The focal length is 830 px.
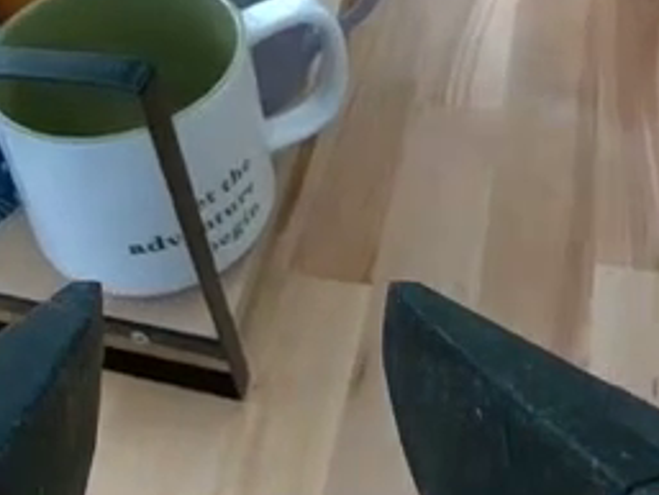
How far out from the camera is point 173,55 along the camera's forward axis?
0.994 ft

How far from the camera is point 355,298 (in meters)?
0.37

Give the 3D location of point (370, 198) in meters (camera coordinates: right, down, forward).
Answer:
(0.018, -0.024, 0.405)

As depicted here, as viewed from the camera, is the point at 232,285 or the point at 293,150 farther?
the point at 293,150

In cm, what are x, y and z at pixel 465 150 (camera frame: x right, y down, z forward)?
(6.4, -4.8, 42.3)

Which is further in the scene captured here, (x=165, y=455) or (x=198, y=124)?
(x=165, y=455)

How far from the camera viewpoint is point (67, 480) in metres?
0.08

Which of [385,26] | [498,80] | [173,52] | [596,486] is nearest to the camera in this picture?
[596,486]

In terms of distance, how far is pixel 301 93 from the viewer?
1.152 ft

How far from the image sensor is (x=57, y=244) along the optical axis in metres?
0.29

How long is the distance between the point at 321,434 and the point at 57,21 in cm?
18.8

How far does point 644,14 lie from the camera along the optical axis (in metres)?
0.48

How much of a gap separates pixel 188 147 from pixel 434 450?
183 millimetres

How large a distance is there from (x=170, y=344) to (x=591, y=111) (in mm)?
246

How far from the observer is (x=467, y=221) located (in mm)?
394

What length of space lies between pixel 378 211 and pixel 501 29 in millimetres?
150

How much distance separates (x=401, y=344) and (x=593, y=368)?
0.26m

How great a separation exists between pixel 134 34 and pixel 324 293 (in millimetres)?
140

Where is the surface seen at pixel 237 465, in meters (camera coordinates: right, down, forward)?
(-0.036, 0.083, 0.324)

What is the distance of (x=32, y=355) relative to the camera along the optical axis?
7.9 cm

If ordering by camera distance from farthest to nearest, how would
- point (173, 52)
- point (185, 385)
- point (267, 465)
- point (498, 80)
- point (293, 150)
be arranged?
1. point (498, 80)
2. point (293, 150)
3. point (185, 385)
4. point (267, 465)
5. point (173, 52)

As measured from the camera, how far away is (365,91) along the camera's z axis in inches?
17.82

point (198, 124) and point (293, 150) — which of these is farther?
point (293, 150)
